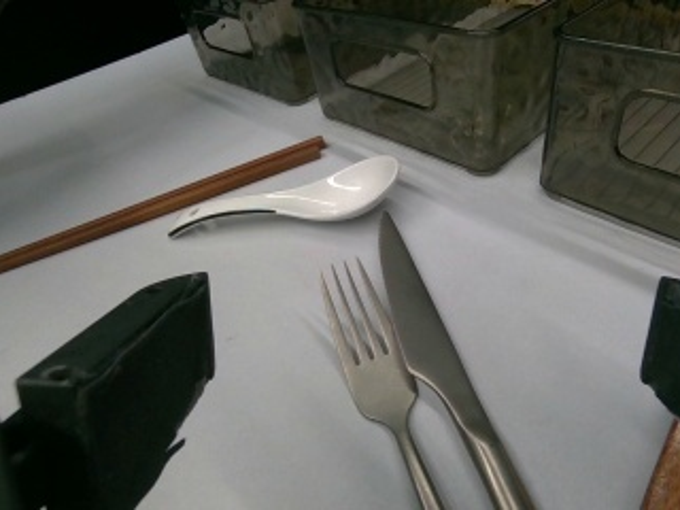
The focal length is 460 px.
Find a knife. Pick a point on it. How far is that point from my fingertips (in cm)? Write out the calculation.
Where the fingertips would meet: pixel (416, 282), depth ≈ 11.2 cm
Knife: pixel (428, 349), depth ≈ 17.4 cm
Ahead = object depth − fingertip depth = 17.4 − 11.2 = 6.2 cm
Right of the fingertips ≈ 0.9 cm
Down from the fingertips ≈ 2.9 cm
Distance = √(ahead² + right² + down²) = √(6.2² + 0.9² + 2.9²) = 6.9 cm
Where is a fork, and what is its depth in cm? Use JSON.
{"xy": [379, 377], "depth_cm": 17.0}
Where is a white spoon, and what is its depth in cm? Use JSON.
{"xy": [334, 198], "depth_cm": 23.8}
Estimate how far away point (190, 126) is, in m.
0.360
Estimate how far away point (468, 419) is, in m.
0.152
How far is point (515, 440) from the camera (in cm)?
14.8
